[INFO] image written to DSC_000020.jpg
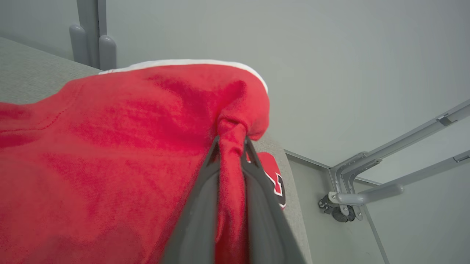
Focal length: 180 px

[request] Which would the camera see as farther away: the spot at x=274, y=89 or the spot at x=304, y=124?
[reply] the spot at x=304, y=124
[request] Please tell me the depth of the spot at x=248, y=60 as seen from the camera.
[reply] 48.1 centimetres
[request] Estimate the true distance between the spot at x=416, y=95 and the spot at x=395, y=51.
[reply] 20.1 centimetres
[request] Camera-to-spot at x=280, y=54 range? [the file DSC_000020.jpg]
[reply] 46.8 centimetres
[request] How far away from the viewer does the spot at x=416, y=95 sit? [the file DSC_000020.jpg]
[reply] 53.1 centimetres
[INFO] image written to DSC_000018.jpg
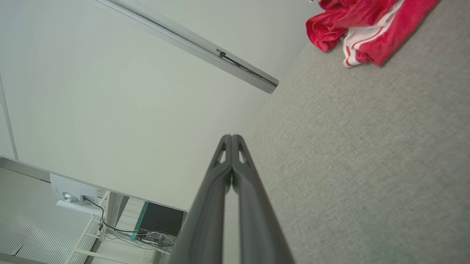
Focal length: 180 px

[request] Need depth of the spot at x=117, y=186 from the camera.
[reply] 106.3 centimetres
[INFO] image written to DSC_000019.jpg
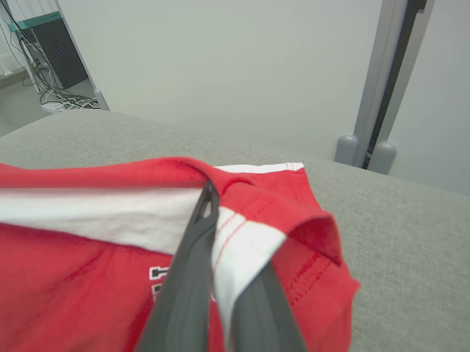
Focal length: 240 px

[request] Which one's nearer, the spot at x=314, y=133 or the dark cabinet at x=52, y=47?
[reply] the spot at x=314, y=133
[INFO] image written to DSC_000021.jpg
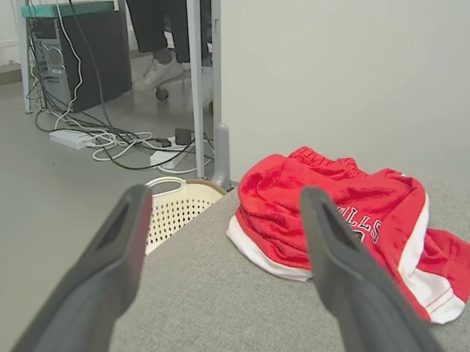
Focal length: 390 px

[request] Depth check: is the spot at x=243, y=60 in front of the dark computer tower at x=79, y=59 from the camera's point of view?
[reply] yep
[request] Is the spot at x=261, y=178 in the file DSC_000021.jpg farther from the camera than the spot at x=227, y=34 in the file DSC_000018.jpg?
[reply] nope
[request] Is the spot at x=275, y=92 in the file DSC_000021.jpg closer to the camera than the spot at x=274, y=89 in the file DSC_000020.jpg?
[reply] nope
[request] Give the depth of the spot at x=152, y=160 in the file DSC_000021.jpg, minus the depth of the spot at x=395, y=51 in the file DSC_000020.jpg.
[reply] 96.2 centimetres
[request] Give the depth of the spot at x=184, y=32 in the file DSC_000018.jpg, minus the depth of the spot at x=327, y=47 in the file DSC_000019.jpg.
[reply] 14.4 centimetres
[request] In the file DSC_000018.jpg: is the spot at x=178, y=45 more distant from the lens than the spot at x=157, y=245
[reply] nope
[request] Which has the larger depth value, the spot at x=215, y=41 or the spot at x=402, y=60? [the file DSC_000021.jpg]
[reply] the spot at x=215, y=41
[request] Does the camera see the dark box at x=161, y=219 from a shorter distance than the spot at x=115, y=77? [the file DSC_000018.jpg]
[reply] nope
